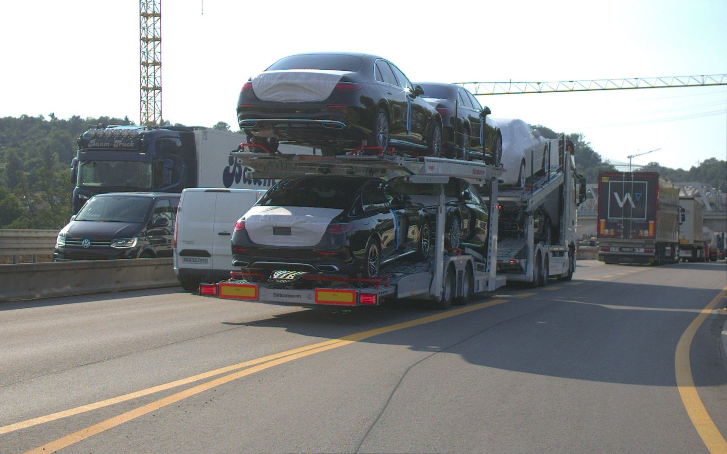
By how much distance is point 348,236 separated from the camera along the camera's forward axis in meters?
17.0

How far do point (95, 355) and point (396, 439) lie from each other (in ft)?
17.6

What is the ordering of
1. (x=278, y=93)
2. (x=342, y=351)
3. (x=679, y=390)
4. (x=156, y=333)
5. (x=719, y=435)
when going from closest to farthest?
(x=719, y=435) → (x=679, y=390) → (x=342, y=351) → (x=156, y=333) → (x=278, y=93)

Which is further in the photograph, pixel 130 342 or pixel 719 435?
pixel 130 342

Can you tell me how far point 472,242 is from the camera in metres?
22.8

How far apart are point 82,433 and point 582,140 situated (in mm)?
26904

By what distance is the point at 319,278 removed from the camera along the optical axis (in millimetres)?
18810

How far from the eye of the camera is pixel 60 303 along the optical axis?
20483 mm

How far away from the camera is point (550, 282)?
30001mm

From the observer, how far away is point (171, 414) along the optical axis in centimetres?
957

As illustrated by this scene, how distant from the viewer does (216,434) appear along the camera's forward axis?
8.76 meters

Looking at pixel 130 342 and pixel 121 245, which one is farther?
pixel 121 245

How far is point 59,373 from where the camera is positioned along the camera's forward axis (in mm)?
11698

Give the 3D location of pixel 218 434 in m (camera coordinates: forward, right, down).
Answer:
(8.73, -0.96, 1.42)

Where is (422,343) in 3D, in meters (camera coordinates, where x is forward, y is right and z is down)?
(15.26, 0.73, 1.41)

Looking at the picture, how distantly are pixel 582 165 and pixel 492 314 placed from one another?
14.1 metres

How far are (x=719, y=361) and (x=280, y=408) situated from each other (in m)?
6.04

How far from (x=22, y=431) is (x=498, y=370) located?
5.44 metres

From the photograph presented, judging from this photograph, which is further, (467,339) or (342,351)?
(467,339)

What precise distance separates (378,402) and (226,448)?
7.84ft

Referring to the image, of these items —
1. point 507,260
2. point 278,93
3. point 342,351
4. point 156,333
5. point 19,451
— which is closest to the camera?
point 19,451

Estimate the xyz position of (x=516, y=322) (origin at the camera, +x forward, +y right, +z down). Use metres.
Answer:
(18.77, 2.25, 1.45)

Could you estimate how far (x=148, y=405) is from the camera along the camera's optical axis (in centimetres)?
998
